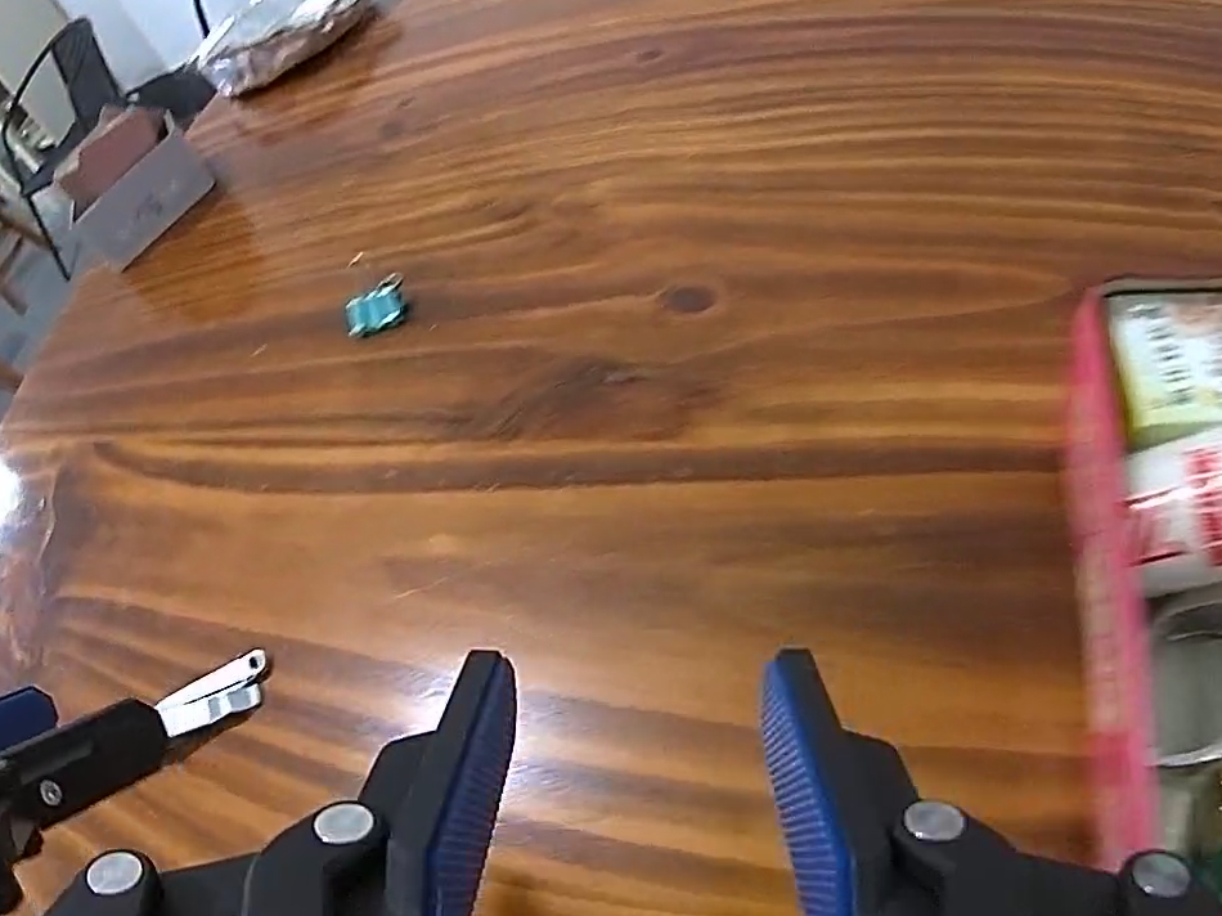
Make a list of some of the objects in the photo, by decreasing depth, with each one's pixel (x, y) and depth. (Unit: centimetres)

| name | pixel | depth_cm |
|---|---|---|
| gray storage box | [134, 178] | 46.6 |
| teal binder clip | [373, 311] | 34.5 |

